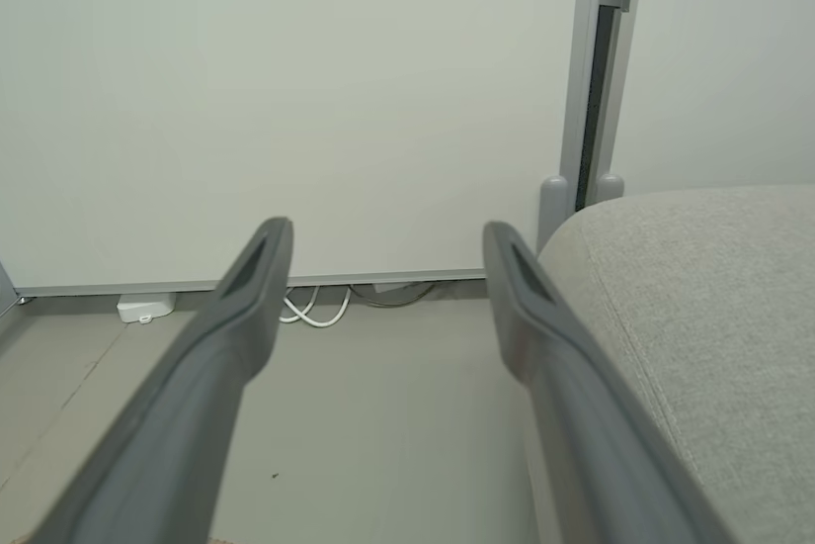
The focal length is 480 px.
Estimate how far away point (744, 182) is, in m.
0.701
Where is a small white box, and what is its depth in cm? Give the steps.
Location: (140, 306)
Opposite edges: (118, 309), (174, 307)
Span in pixels = sqrt((174 - 118)^2 + (309 - 307)^2) = 56 px
Real span: about 9.6 cm
Distance = focal length * real span / span in pixels = 480 * 9.6 / 56 = 82.3 cm
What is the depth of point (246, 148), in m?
0.704
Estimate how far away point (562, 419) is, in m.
0.065
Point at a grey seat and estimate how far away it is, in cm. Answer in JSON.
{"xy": [803, 314], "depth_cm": 26.9}
